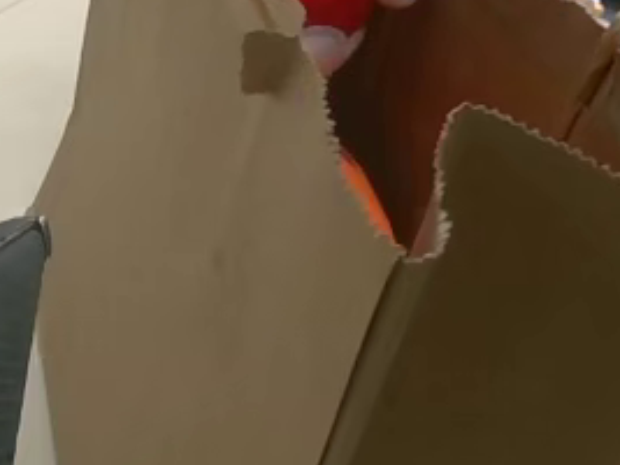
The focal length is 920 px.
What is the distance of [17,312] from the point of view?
90mm

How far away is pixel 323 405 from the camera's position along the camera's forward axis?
0.393 feet

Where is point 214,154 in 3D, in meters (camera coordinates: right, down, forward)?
(-0.017, -0.014, 0.162)

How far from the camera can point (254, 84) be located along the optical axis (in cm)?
14.5

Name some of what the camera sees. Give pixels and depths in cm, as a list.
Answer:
- bag [233,380]: 14.8 cm

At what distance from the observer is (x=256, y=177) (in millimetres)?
144

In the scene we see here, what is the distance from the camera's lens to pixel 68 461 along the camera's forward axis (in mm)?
244

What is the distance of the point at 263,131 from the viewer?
0.469 ft

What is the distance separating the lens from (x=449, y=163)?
13.1 centimetres

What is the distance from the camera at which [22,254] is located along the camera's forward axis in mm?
93
